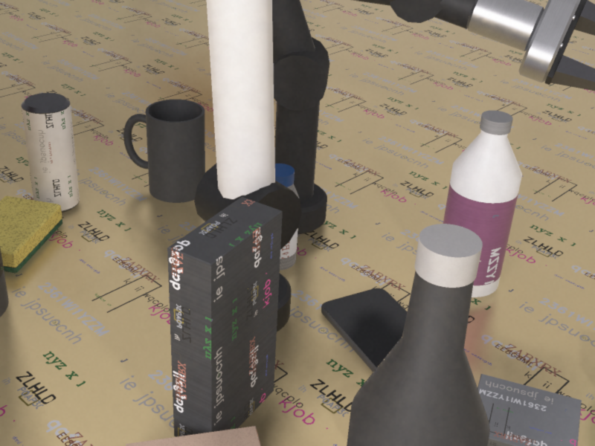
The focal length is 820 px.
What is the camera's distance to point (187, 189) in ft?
3.299

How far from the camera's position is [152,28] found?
5.168 feet

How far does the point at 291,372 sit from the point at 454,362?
1.174ft

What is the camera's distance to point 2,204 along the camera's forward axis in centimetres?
93.5

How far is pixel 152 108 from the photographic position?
0.997 meters

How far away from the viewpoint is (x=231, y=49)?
2.136ft

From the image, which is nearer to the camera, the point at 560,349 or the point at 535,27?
the point at 560,349

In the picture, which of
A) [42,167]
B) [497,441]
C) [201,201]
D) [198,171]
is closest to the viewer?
[497,441]

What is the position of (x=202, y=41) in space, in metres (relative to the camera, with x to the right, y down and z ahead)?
(-0.175, -0.335, 1.524)

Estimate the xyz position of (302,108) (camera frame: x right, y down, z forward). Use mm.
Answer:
(5, -123, 882)

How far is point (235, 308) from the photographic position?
61.9cm

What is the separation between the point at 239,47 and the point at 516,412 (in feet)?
1.234

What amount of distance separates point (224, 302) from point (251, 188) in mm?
150

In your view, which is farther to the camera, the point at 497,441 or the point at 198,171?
the point at 198,171

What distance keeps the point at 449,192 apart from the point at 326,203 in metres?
0.175

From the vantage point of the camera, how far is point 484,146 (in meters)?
0.805

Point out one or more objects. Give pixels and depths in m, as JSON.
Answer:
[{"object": "can", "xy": [50, 149], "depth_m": 0.928}, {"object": "sponge", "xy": [25, 229], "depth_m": 0.893}, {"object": "bottle", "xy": [486, 195], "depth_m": 0.809}, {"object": "mug", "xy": [171, 148], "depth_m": 0.972}]

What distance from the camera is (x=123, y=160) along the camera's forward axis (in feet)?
3.611
